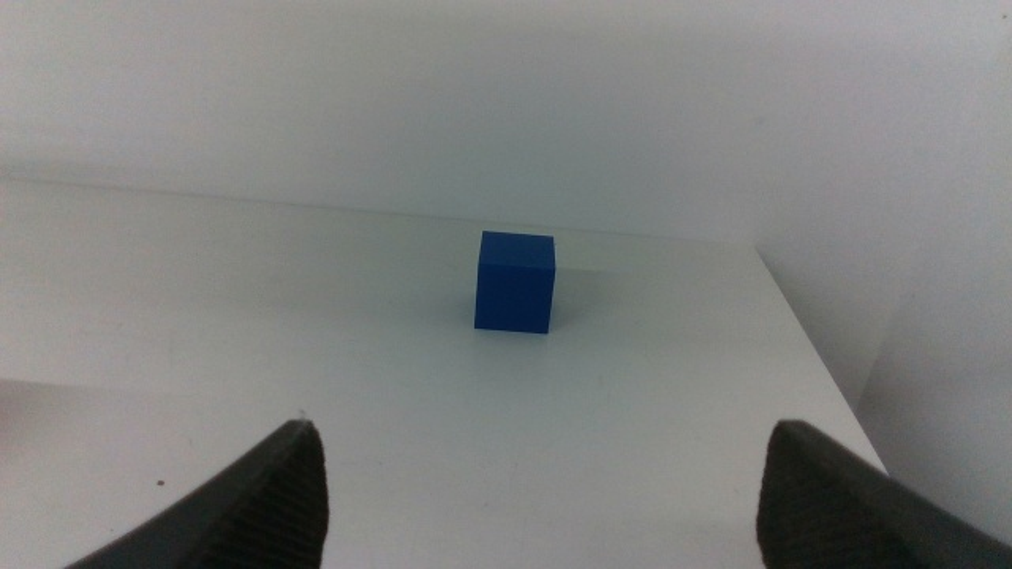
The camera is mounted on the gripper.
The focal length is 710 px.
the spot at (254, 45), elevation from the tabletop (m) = 0.14
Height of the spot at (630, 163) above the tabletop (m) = 0.07
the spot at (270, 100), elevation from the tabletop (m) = 0.09
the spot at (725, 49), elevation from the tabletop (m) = 0.17
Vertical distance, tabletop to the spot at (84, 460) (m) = 0.00
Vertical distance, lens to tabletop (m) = 0.26
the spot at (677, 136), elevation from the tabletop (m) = 0.10
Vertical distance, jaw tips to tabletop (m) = 0.17
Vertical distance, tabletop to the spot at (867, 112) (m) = 0.13
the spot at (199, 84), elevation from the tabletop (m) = 0.10
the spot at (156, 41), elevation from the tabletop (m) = 0.13
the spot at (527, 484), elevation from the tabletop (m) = 0.00
